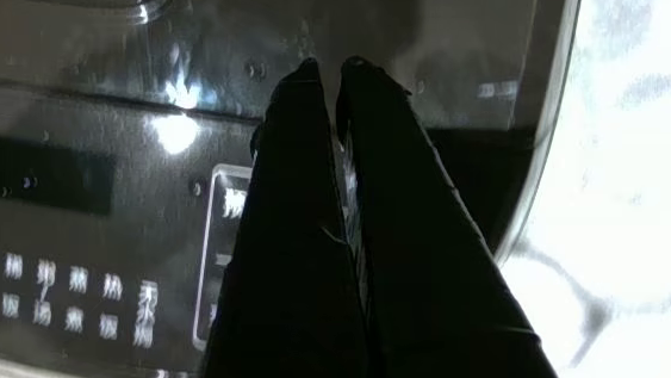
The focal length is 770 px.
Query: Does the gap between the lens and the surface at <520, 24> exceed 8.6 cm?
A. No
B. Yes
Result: B
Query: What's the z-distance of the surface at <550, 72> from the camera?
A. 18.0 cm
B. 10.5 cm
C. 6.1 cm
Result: A
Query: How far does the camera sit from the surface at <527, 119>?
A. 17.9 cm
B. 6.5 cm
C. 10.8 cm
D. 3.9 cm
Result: A
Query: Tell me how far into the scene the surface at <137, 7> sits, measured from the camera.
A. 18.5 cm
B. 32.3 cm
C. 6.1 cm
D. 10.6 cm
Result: A
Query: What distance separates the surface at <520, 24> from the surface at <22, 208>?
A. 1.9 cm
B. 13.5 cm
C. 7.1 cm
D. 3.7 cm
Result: B
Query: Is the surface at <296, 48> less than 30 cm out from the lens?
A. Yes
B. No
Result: A
